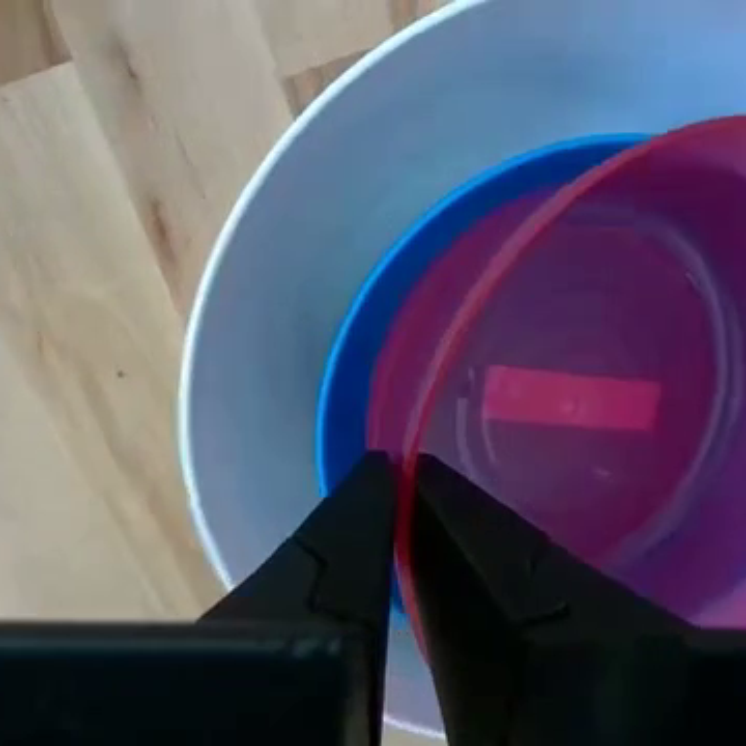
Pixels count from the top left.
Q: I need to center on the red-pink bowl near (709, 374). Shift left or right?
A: right
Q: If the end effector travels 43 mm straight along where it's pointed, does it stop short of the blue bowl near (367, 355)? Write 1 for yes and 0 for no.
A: 0
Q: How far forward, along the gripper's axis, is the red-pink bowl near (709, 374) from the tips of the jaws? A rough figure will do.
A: 0.04 m
